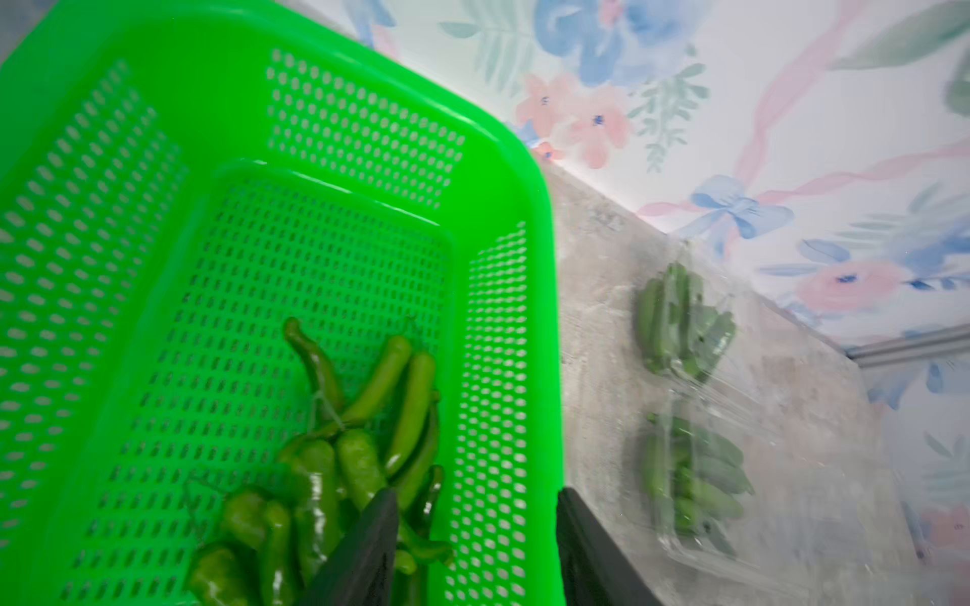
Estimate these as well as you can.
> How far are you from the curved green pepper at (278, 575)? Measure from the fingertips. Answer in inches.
~5.2 inches
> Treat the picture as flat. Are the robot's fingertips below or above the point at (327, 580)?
above
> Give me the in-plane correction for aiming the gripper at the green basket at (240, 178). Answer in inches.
left by 6.6 inches / up by 2.3 inches
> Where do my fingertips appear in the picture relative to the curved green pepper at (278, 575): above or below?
above
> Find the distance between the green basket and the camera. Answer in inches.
~9.5 inches
